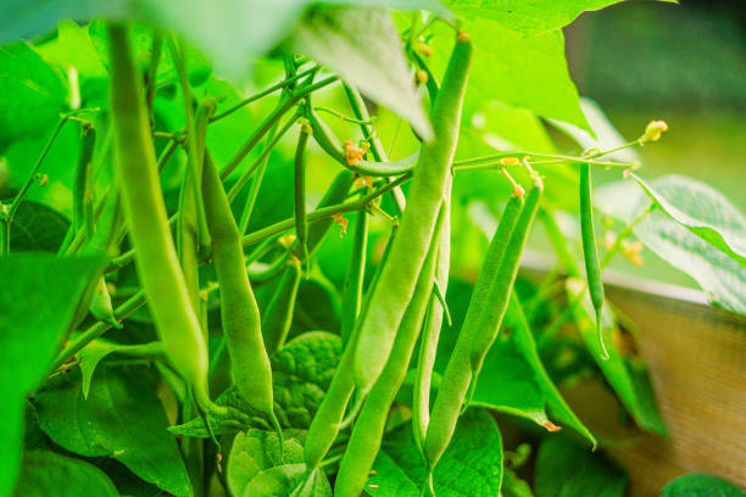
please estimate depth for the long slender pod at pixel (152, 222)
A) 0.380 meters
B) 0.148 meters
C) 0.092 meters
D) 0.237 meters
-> D
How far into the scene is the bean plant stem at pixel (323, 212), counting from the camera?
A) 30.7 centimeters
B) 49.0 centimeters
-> A
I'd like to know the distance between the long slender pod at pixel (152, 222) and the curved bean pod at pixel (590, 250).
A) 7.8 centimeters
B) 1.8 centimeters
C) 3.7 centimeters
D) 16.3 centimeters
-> D
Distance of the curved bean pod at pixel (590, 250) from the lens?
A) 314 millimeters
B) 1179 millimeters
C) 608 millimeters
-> A
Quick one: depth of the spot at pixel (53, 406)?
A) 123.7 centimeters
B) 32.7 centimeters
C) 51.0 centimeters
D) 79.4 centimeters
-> B
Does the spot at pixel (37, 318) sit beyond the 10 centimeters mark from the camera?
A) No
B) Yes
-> B
